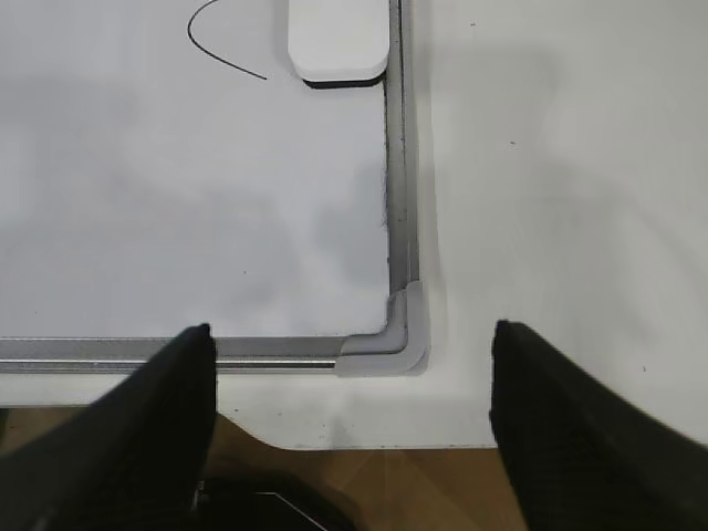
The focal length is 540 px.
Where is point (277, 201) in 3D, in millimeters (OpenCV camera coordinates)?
(-47, -26, 323)

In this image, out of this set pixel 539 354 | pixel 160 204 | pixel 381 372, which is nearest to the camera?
pixel 539 354

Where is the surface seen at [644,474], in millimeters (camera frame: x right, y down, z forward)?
(35, 28, 67)

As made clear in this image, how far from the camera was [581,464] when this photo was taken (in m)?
0.079

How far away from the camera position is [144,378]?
93mm

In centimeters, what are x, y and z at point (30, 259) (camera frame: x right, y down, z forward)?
(-18.8, 0.8, 31.6)

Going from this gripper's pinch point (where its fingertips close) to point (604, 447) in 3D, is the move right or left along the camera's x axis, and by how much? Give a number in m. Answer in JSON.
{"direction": "right", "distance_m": 0.034}

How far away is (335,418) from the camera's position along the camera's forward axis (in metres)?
0.289

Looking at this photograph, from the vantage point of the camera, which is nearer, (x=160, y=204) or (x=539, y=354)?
(x=539, y=354)

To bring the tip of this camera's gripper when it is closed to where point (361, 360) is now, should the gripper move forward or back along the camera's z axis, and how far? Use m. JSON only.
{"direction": "forward", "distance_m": 0.158}

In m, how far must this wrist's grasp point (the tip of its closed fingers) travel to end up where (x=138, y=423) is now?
0.050

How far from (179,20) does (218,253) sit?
0.175 meters

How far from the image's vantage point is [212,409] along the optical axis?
4.67 inches

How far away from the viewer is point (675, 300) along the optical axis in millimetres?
302

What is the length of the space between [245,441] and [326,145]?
178mm

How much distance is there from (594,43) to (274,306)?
27.1cm

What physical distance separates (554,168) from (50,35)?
347 mm

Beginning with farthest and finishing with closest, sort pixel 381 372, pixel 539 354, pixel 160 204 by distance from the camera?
pixel 160 204
pixel 381 372
pixel 539 354

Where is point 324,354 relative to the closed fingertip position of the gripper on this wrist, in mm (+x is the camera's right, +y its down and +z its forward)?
(-16, 32, 164)

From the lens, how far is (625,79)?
35.2 cm

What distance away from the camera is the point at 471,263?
0.314 m

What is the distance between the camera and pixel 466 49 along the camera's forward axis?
36.6 cm

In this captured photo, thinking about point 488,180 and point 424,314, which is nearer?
point 424,314

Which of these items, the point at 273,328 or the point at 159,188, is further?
the point at 159,188

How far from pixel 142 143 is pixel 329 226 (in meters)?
0.132

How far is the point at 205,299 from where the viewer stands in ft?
0.994

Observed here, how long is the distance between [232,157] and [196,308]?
0.096 m
